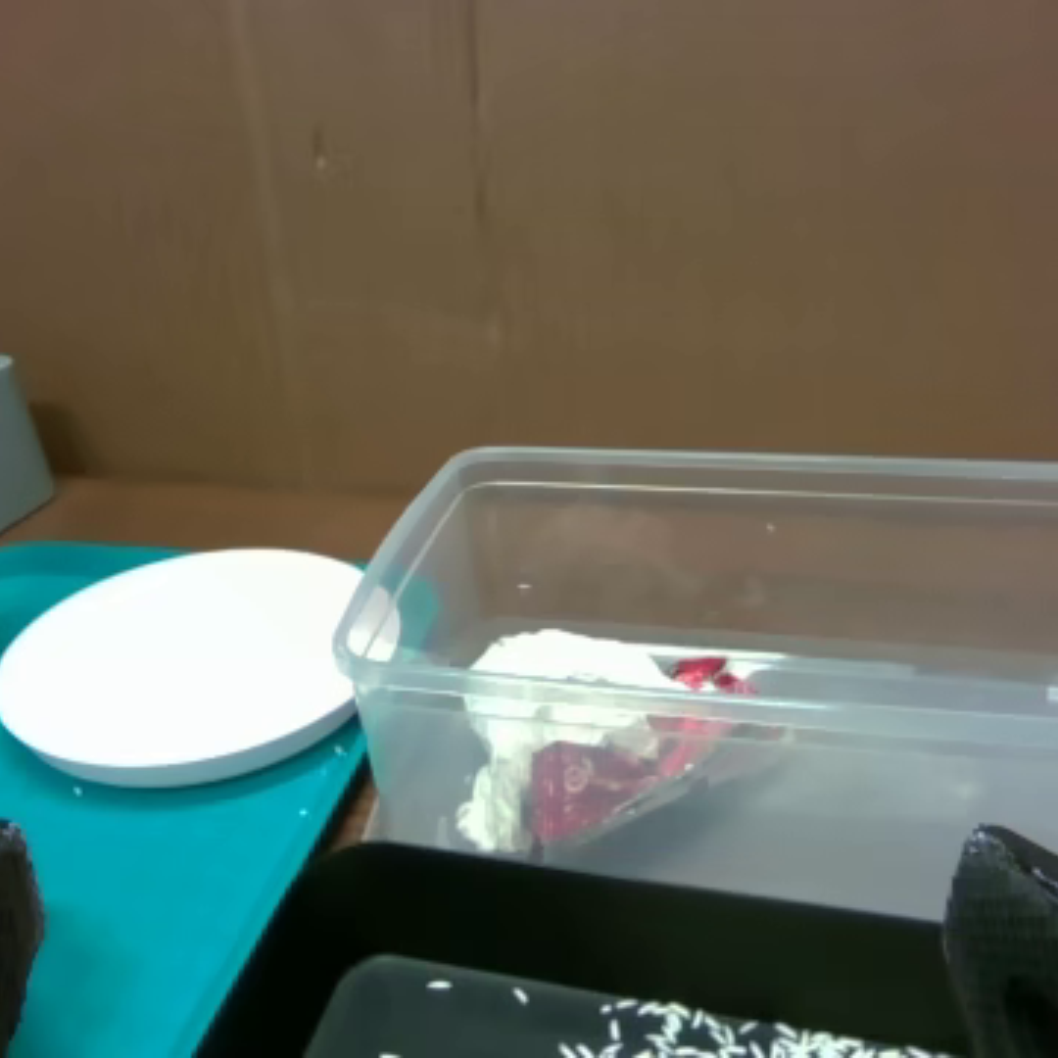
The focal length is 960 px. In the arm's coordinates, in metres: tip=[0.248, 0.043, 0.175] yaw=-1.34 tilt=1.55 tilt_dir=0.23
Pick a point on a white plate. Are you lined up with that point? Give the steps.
White plate: at (174, 686)
Going straight down, the gripper lands: below the image
Offset right in the image ~ -0.157 m
Offset up in the image ~ 0.301 m
Image right, in the arm's axes = (cos(yaw), sin(yaw)) = (cos(-1.34), sin(-1.34)) = (0.229, -0.973)
Image up, in the arm's axes = (-sin(yaw), cos(yaw)) = (0.973, 0.229)
Move = offset right * image right + offset up * image up = -0.157 * (0.229, -0.973) + 0.301 * (0.973, 0.229) = (0.257, 0.222) m
New position = tip + move = (0.248, 0.043) + (0.257, 0.222) = (0.505, 0.265) m
Length of the move = sqrt(0.257**2 + 0.222**2) = 0.340 m
Lined up (within 0.02 m)? 0.340 >= 0.02, so no
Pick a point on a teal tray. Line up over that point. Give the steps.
Teal tray: at (166, 865)
Going straight down, the gripper lands: below the image
Offset right in the image ~ -0.129 m
Offset up in the image ~ 0.193 m
Image right, in the arm's axes = (cos(yaw), sin(yaw)) = (cos(-1.34), sin(-1.34)) = (0.229, -0.973)
Image up, in the arm's axes = (-sin(yaw), cos(yaw)) = (0.973, 0.229)
Move = offset right * image right + offset up * image up = -0.129 * (0.229, -0.973) + 0.193 * (0.973, 0.229) = (0.158, 0.170) m
New position = tip + move = (0.248, 0.043) + (0.158, 0.170) = (0.406, 0.213) m
Length of the move = sqrt(0.158**2 + 0.170**2) = 0.232 m
Lined up before the move (within 0.02 m)? 0.232 >= 0.02, so no
